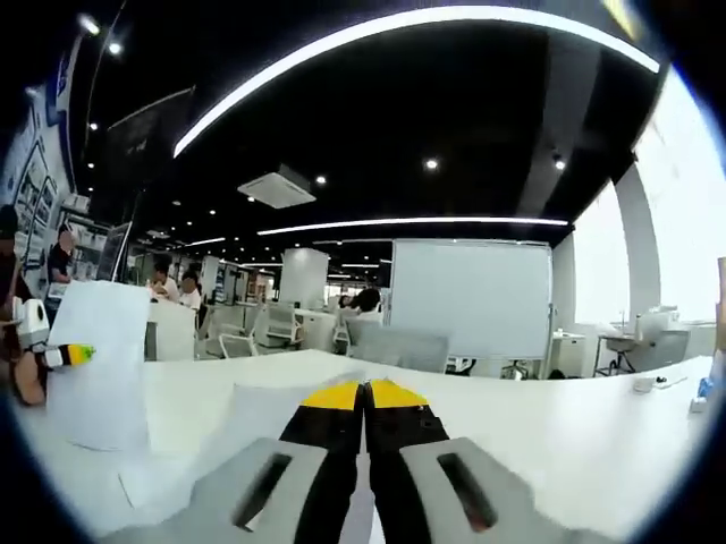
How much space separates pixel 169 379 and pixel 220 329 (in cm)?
249.4

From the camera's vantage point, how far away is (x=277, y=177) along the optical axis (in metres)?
2.830

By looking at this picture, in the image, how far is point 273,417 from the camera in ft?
1.261

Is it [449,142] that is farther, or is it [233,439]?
[449,142]

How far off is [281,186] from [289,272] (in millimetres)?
2088

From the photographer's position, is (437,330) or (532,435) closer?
(532,435)

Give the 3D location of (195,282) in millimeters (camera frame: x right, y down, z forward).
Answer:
(-1981, 84, 2320)

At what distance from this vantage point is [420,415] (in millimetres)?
73

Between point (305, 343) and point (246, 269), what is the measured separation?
2.450 metres

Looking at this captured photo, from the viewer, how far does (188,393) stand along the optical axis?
36.6 centimetres

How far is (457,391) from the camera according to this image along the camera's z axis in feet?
2.066

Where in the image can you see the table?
[545, 431]

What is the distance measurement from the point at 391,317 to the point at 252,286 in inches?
173.49

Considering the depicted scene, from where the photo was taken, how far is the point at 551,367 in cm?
217.2

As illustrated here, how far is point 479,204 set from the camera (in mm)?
3626

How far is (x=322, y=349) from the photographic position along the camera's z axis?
3.624 meters

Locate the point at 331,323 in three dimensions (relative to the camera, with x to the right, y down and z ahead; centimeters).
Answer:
(-50.4, 76.5, 374.0)

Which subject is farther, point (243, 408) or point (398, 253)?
point (398, 253)
